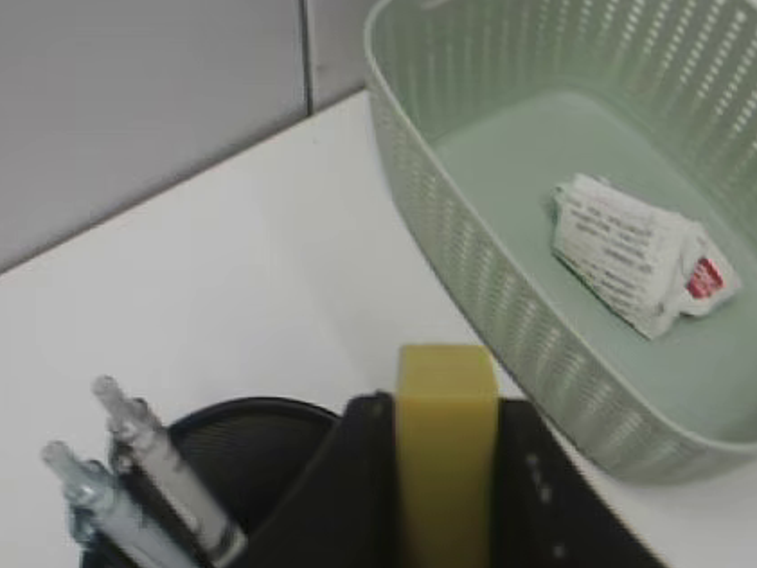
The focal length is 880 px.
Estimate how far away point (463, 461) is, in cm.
10.5
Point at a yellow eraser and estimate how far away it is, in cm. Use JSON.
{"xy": [443, 495], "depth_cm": 10.5}
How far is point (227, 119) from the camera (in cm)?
38.7
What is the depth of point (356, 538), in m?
0.083
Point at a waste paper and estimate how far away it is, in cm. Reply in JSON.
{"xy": [641, 254], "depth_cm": 35.5}
